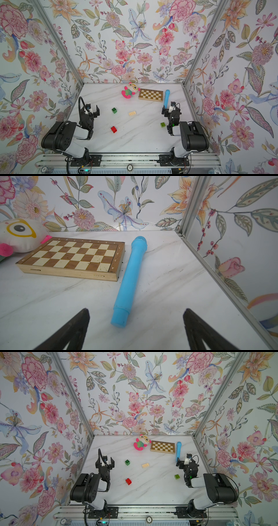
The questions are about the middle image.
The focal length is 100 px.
(1) gap between jaw tips and the blue cylinder at <130, 278>? Answer in a sentence.
Solution: The gap from the gripper tips to the blue cylinder at <130, 278> is around 10.8 cm.
